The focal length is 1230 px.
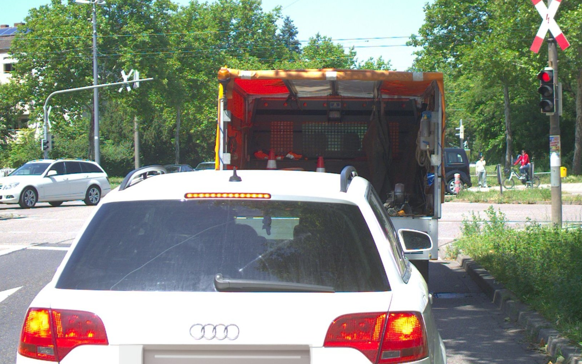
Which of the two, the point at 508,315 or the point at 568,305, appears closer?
the point at 568,305

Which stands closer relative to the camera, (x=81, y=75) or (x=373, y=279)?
(x=373, y=279)

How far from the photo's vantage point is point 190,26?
79.9 metres

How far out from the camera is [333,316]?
434 centimetres

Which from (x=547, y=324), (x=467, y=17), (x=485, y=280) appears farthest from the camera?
(x=467, y=17)

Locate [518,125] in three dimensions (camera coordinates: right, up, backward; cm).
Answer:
(1321, 326, -7141)

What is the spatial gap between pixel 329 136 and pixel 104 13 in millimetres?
63087

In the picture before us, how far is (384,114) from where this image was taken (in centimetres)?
1360

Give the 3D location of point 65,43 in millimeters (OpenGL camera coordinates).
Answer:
(-13350, 8112, -72859)

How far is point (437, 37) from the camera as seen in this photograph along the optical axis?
69.6 m

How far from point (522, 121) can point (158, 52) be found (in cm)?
2292

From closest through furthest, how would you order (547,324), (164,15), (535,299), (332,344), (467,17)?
(332,344) < (547,324) < (535,299) < (467,17) < (164,15)

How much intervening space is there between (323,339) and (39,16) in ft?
253

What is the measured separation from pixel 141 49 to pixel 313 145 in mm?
61756

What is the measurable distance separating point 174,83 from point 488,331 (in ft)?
223

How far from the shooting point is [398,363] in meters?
4.35

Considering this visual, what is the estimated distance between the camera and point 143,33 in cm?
7610

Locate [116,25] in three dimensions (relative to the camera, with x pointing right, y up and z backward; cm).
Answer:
(-1062, 946, -7505)

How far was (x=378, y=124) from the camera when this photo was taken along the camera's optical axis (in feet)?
49.1

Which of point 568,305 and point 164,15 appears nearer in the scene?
point 568,305

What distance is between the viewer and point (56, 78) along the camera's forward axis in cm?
7751

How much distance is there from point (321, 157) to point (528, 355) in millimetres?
5816

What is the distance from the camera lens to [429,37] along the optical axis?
6991cm
